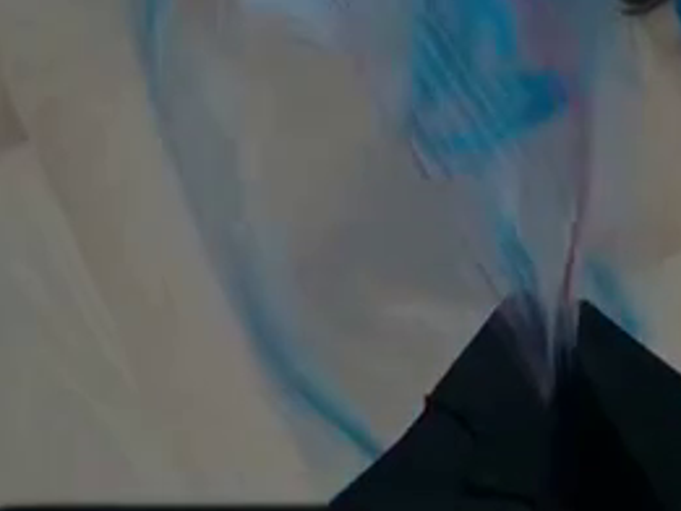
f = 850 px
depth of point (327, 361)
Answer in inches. 9.7 in
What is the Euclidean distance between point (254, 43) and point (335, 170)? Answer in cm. 4.3 cm
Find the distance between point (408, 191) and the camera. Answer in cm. 23.9 cm
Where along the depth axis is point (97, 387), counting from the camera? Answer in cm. 25.5 cm
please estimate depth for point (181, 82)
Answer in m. 0.246 m
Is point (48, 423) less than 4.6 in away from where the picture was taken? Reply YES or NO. NO
